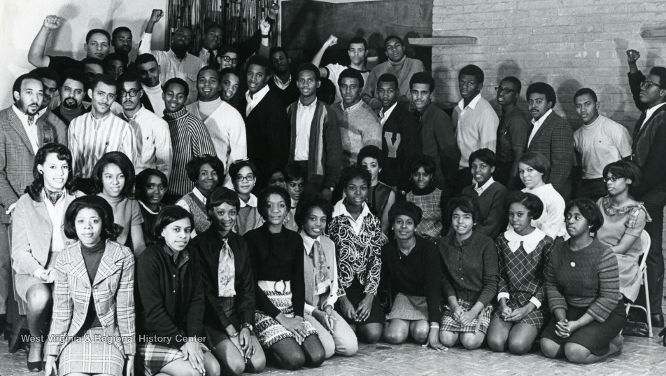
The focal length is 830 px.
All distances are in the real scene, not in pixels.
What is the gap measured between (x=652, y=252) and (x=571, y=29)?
6.29ft

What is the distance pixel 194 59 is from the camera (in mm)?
6939

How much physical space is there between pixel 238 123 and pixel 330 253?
122cm

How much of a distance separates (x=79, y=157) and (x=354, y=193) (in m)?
1.76

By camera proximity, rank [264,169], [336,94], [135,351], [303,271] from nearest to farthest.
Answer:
[135,351]
[303,271]
[264,169]
[336,94]

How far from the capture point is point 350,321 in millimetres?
5499

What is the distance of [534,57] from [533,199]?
2001 mm

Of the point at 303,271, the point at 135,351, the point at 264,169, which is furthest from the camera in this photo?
the point at 264,169

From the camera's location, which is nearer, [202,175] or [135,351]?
[135,351]

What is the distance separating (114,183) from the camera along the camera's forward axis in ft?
15.3

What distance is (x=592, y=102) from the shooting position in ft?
20.4

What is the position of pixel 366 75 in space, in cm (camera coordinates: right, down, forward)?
(30, -99, 728)

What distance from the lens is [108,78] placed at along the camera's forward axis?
5143mm

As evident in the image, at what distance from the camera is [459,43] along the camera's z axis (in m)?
7.38

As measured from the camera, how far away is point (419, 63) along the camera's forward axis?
7.23 metres

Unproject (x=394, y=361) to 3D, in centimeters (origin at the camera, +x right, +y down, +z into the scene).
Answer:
(37, 105, 505)

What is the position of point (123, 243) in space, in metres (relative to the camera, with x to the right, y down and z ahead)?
(-1.20, 0.32, 4.78)

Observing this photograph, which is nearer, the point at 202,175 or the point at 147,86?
the point at 202,175

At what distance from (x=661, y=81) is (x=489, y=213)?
5.37ft

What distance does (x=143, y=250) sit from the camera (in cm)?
471

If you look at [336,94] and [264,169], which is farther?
[336,94]

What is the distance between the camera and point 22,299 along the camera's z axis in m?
4.84

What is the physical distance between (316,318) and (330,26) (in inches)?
147
